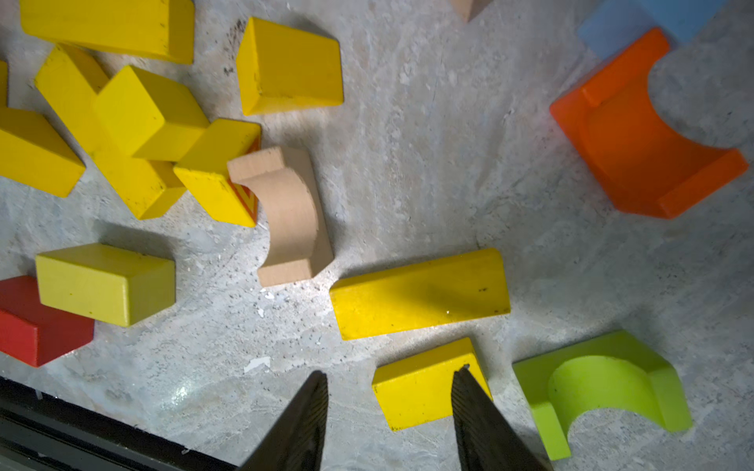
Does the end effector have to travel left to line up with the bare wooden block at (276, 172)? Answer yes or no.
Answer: yes
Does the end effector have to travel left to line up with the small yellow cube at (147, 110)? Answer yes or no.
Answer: yes
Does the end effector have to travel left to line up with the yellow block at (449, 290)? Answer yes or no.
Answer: no
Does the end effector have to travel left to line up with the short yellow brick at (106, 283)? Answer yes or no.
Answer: yes
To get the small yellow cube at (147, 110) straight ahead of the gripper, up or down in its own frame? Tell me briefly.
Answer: Go up.
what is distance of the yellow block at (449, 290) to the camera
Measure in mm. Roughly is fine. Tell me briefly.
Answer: Somewhere near 134 millimeters.
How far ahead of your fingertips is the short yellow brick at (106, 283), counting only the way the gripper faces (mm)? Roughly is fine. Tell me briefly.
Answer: The short yellow brick at (106, 283) is 52 millimeters ahead.
